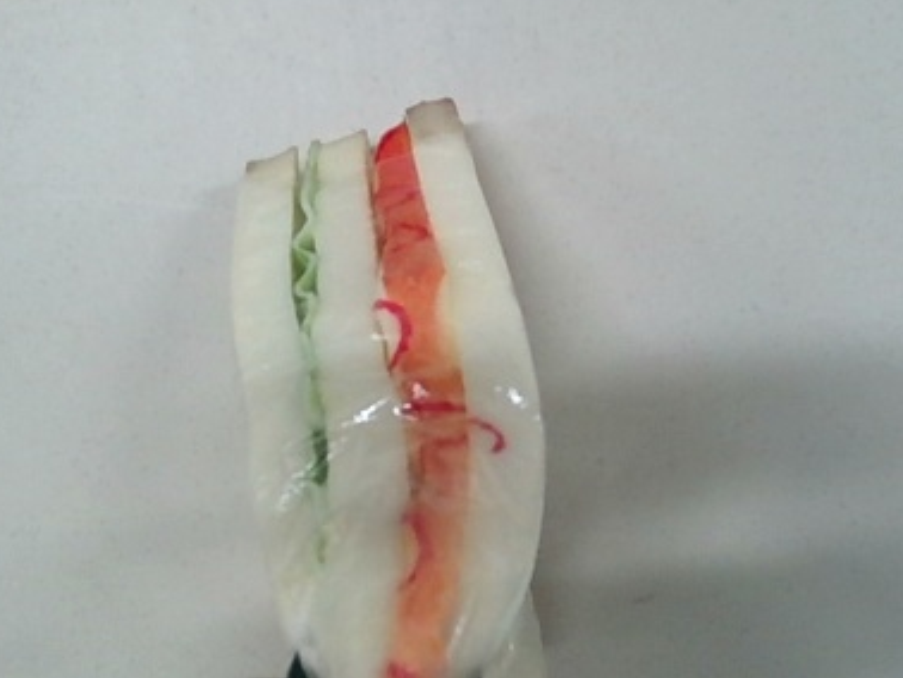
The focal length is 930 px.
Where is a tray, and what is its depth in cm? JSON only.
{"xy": [846, 239], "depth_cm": 21.8}
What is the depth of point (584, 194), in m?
0.217
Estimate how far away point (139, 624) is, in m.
0.228
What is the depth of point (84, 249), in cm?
21.8
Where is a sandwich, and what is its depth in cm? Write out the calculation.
Position in the image: (388, 433)
Opposite edges: (253, 486), (543, 427)
Apparent size = √((543 - 253)² + (486 - 427)²) = 296 px
Physical size ≈ 4.6 cm
Distance = focal length × physical size / apparent size = 930 × 4.6 / 296 = 14.5 cm
